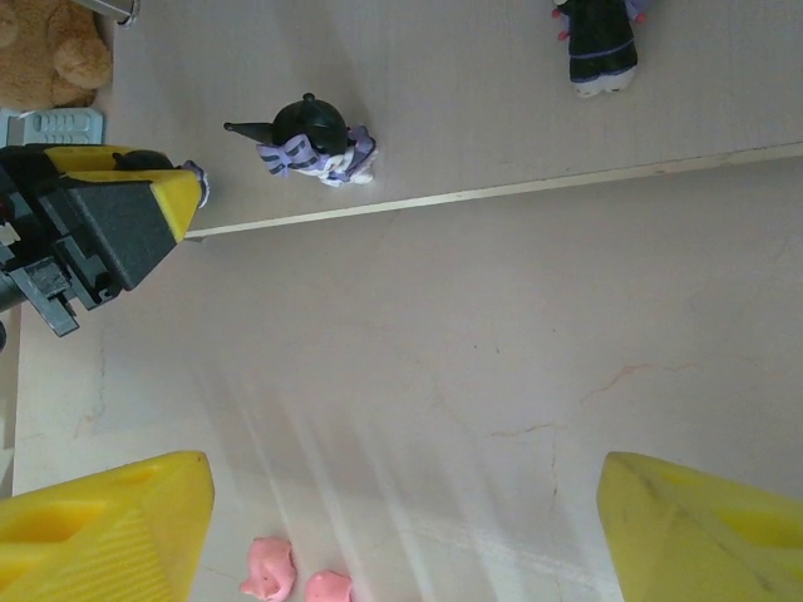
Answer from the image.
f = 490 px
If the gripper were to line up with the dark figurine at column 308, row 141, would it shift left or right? Left.
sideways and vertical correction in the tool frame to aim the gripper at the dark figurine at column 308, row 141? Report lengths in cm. Left: 4 centimeters, up: 4 centimeters.
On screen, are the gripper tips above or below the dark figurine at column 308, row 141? Below.
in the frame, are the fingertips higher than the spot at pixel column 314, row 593 Yes.
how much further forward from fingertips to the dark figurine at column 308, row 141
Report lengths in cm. 15 centimeters.
